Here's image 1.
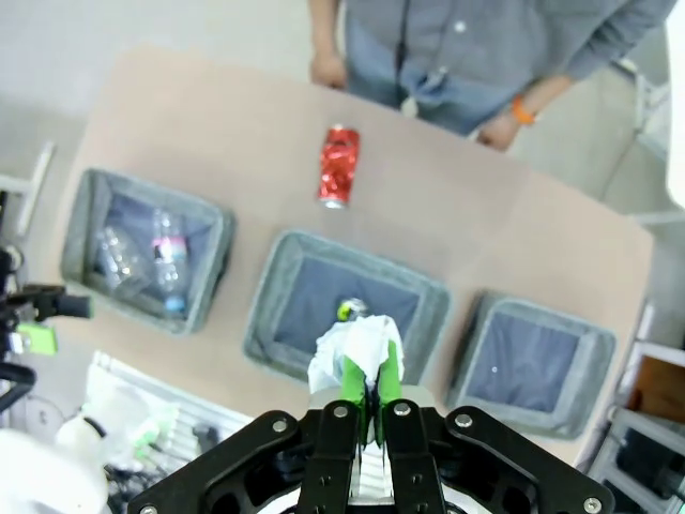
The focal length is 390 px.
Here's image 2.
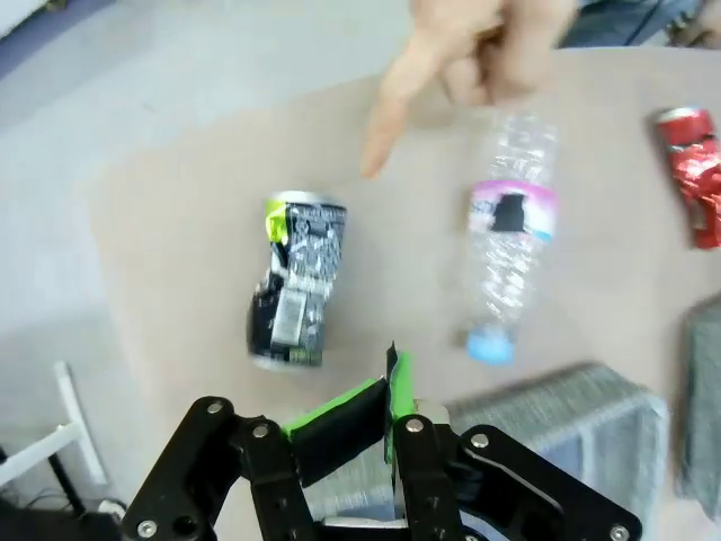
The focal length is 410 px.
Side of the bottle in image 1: left.
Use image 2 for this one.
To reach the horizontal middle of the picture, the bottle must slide left.
